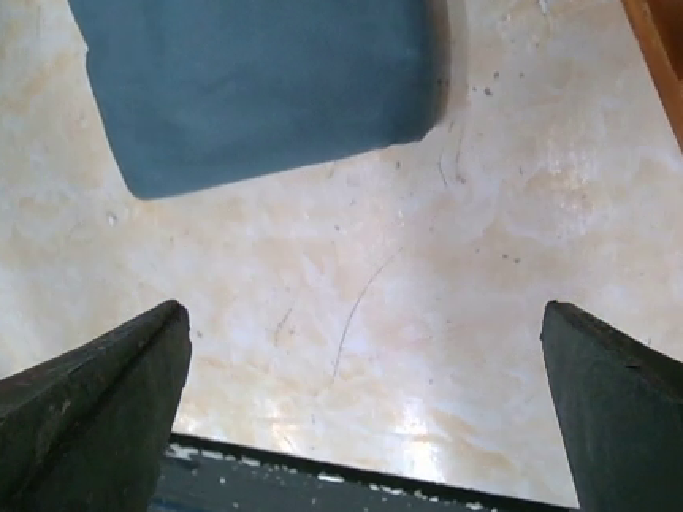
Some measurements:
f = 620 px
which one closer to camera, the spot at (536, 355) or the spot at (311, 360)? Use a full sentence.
The nearer to the camera, of the spot at (536, 355) and the spot at (311, 360), is the spot at (536, 355).

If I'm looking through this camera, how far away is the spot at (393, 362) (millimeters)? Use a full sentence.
The depth at the spot at (393, 362) is 333 millimetres.

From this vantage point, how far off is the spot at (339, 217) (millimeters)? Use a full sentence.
The depth of the spot at (339, 217) is 312 millimetres.

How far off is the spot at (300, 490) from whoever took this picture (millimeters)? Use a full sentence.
Measured from the camera, the spot at (300, 490) is 414 millimetres away.

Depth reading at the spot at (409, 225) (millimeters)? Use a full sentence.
In this image, the depth of the spot at (409, 225) is roughly 294 millimetres.

